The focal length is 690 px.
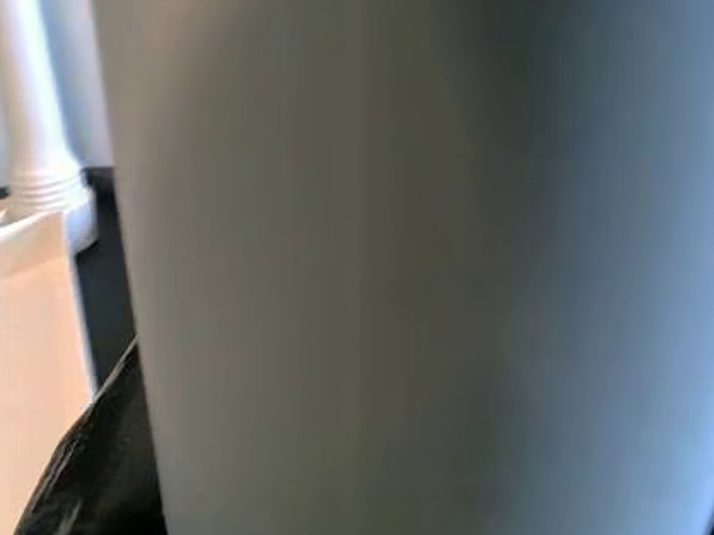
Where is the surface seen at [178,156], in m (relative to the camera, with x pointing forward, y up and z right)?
(0.051, 0.008, -0.014)

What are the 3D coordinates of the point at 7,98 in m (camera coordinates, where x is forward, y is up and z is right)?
(0.501, 0.128, -0.266)

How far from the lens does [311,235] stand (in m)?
0.049

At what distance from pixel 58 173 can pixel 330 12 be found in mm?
512

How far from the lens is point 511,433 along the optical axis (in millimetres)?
54

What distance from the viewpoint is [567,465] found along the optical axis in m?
0.055

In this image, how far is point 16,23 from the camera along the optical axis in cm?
48.0

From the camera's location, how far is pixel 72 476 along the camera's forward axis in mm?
61

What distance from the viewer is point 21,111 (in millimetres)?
502

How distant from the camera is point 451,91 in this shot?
0.044m

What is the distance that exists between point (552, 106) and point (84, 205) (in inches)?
19.53

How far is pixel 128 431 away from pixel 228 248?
0.023 meters

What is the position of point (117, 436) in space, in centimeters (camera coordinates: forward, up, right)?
(6.3, -1.6, -2.2)

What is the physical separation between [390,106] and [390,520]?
0.033 m

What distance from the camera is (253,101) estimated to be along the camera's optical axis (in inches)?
1.84

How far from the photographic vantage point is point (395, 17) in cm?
4.3

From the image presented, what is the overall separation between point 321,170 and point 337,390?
0.017m
